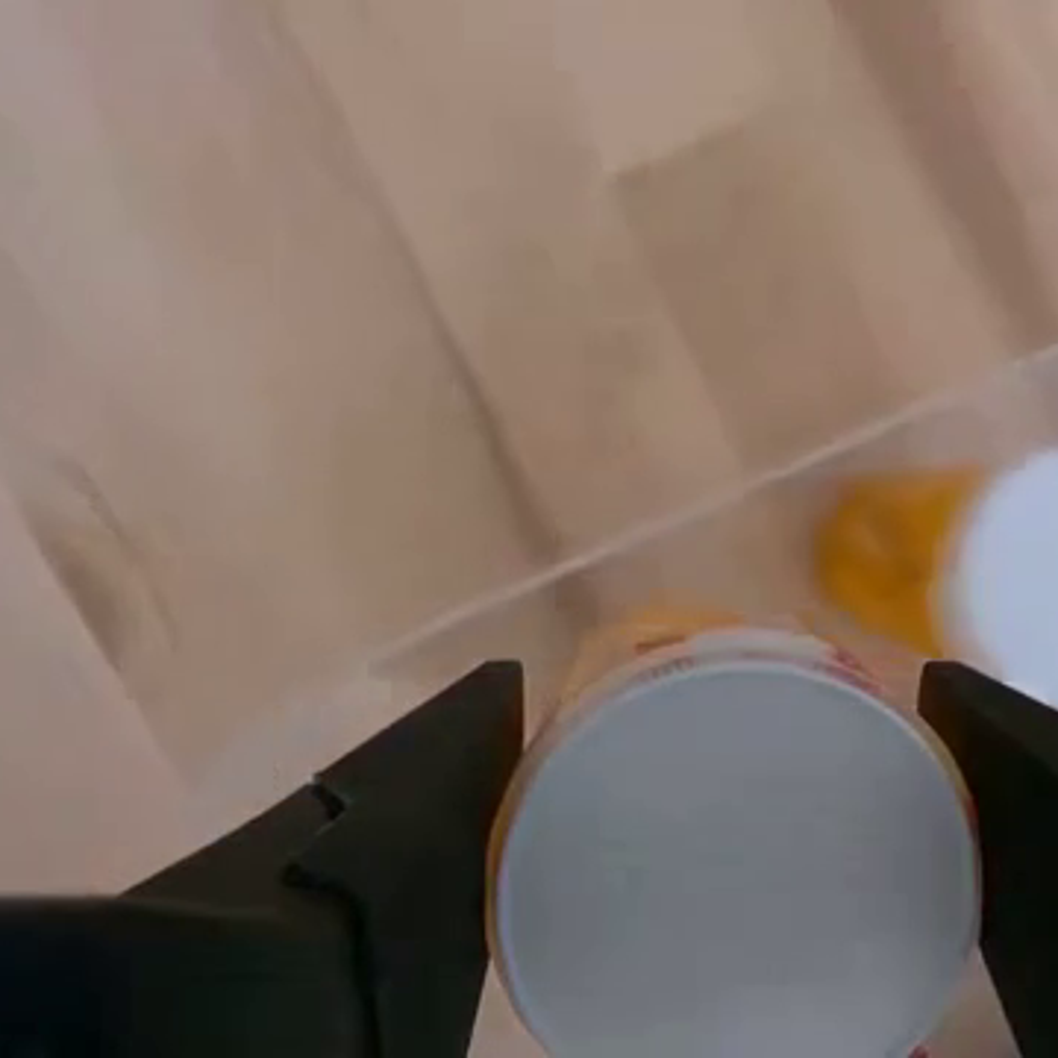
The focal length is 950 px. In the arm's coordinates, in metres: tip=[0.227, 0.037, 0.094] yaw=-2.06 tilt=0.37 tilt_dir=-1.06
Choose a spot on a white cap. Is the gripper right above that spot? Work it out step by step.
White cap: pixel (739, 868)
Going straight down, the gripper lands at: (734, 694)
Gap right in the picture ≈ -0.008 m
Gap up in the picture ≈ -0.008 m
Picture right, in the arm's axes = (cos(yaw), sin(yaw)) = (cos(-2.06), sin(-2.06)) = (-0.470, -0.883)
Picture up, in the arm's axes = (-sin(yaw), cos(yaw)) = (0.883, -0.470)
Move = gap right * picture right + gap up * picture up = -0.008 * (-0.470, -0.883) + (-0.008) * (0.883, -0.470) = (-0.003, 0.011) m
Goal = tip + move = (0.227, 0.037) + (-0.003, 0.011) = (0.224, 0.048) m
Length of the move = sqrt((-0.003)^2 + 0.011^2) = 0.011 m
Lined up (within 0.02 m)? 0.011 < 0.02, so yes
